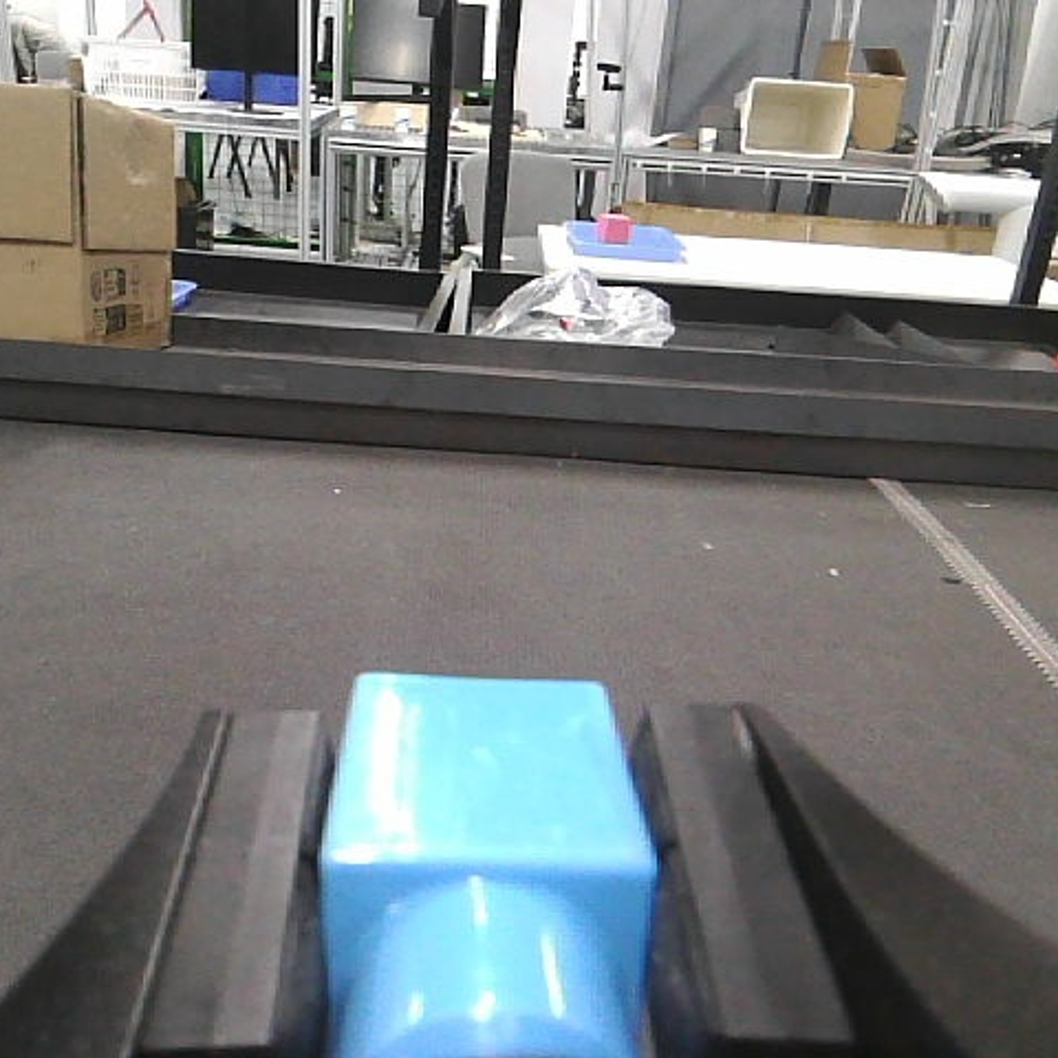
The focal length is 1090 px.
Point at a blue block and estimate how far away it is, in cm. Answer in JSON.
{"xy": [477, 770], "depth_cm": 10.0}
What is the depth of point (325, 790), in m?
0.097
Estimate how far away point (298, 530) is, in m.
0.833
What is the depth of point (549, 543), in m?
0.837
